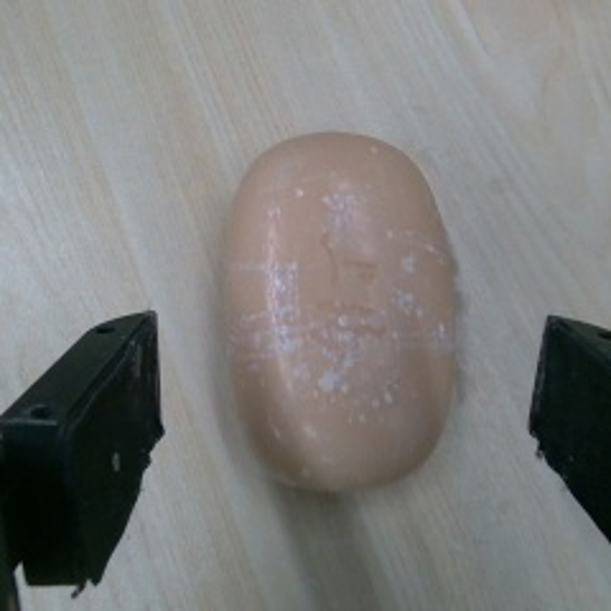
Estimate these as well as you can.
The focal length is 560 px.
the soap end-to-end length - 0.089 m
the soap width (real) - 0.057 m
